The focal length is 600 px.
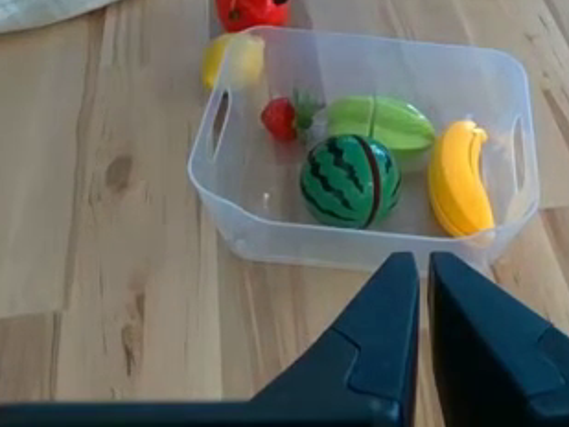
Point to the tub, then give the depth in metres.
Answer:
(371, 144), 0.378 metres

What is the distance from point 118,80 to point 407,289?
45.3 cm

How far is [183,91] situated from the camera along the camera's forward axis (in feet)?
1.606

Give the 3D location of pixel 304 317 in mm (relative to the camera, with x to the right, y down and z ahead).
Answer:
(14, 63, 375)

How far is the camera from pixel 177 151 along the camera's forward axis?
1.488 feet

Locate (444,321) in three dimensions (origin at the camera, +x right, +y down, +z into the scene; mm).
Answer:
(24, 16, 88)

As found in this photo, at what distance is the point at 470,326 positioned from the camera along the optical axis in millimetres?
75

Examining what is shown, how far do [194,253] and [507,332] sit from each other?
13.52 inches

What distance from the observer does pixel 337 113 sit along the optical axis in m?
0.413

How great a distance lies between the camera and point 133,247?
40.9cm

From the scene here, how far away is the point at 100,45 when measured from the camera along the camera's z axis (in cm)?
52.4

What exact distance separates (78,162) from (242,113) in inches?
4.83

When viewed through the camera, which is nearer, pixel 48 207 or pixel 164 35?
pixel 48 207

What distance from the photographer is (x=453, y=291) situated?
8.6 centimetres

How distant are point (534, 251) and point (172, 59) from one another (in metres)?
0.326

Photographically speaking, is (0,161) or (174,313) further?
(0,161)

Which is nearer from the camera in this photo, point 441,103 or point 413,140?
point 413,140

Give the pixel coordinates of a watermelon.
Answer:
(350,183)

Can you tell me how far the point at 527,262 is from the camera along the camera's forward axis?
386 mm

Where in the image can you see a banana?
(459, 181)
